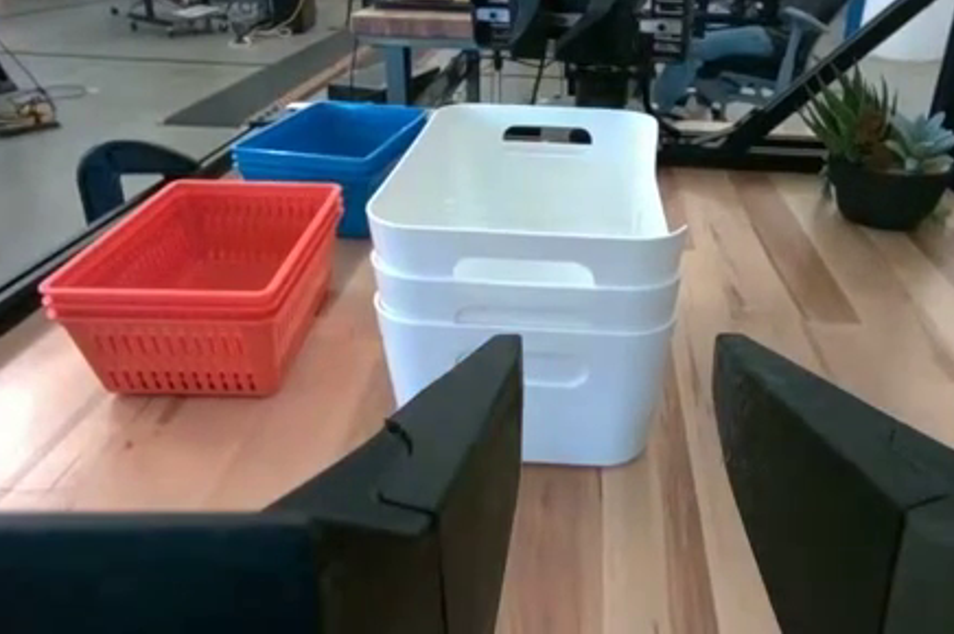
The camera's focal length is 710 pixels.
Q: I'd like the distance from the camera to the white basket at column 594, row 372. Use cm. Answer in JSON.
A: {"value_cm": 30.8}
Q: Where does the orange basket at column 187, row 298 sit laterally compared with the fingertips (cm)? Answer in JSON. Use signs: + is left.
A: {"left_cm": 19.5}
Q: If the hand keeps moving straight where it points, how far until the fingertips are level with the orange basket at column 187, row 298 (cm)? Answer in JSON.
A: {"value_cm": 21.7}
